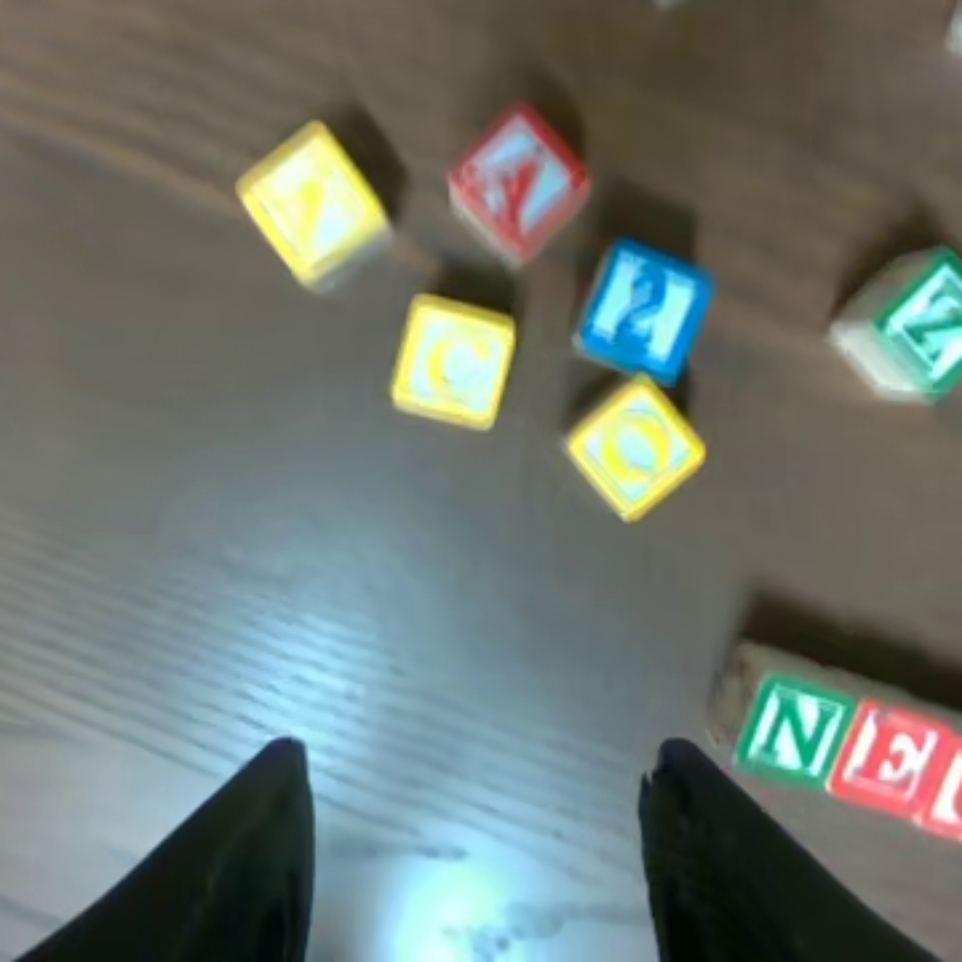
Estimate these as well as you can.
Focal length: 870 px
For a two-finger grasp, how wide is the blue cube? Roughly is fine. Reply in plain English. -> Measured across, the blue cube comes to 3 cm.
